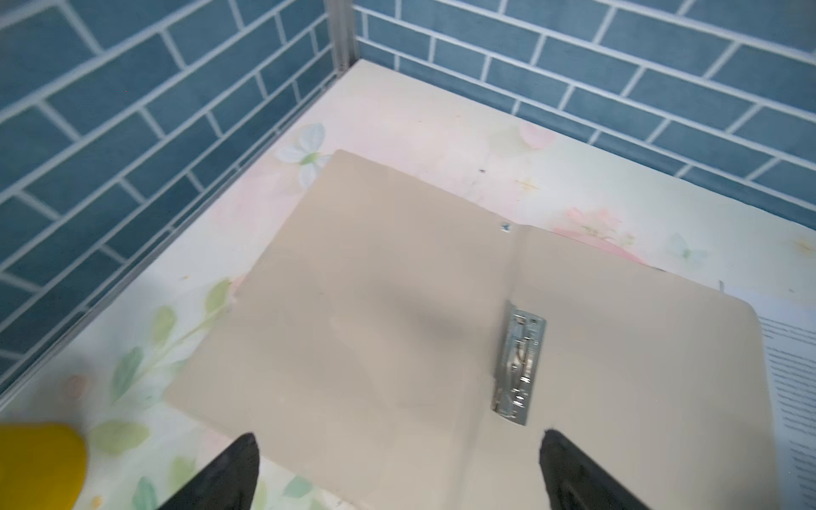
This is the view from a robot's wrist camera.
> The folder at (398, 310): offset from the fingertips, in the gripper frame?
Move the gripper 0.003 meters to the right, 0.075 meters down and 0.188 meters forward.
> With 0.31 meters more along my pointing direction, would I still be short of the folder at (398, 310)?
no
